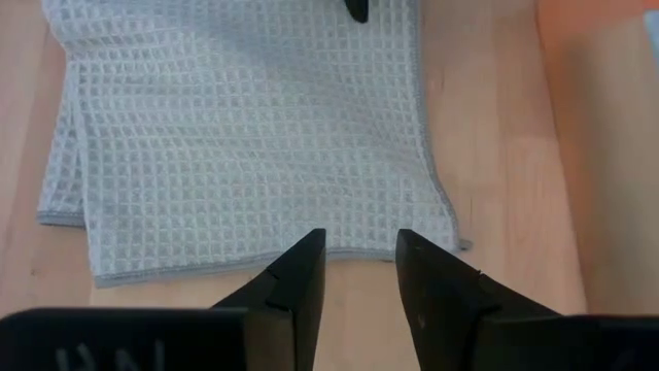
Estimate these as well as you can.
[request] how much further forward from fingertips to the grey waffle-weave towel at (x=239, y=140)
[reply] 0.09 m
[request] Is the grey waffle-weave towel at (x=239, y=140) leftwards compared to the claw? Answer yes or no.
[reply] yes
